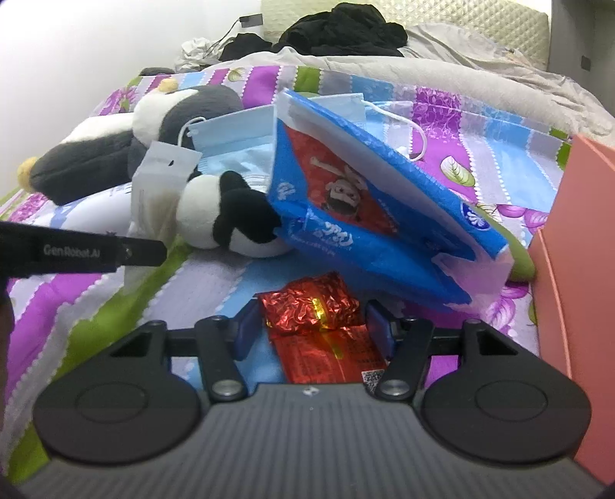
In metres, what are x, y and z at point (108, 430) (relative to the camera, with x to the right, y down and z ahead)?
(-0.039, 0.037, 0.035)

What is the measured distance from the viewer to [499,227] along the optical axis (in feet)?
0.637

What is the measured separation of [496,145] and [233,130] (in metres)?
0.363

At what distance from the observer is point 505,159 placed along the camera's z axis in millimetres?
316

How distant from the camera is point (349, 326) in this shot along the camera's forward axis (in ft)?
0.439

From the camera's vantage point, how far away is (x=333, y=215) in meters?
0.144

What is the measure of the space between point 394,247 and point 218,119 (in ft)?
0.700

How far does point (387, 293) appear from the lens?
6.55 inches

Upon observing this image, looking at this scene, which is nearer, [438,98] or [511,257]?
[511,257]

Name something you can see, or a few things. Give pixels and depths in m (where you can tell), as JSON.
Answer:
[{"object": "blue tissue pack", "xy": [365, 200], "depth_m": 0.146}, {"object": "crumpled red foil packet", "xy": [311, 307], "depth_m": 0.136}, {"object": "orange box", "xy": [577, 250]}, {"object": "grey quilt", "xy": [480, 57], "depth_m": 0.626}]

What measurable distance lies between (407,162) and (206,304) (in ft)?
0.503

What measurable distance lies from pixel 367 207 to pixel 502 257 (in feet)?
0.248

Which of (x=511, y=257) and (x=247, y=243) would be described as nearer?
(x=511, y=257)

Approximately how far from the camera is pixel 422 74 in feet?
1.377

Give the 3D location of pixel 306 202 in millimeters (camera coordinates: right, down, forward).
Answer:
(-3, -18, 141)

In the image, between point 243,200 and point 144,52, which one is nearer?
point 243,200

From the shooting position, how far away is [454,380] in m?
0.054

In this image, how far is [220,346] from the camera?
0.075 meters
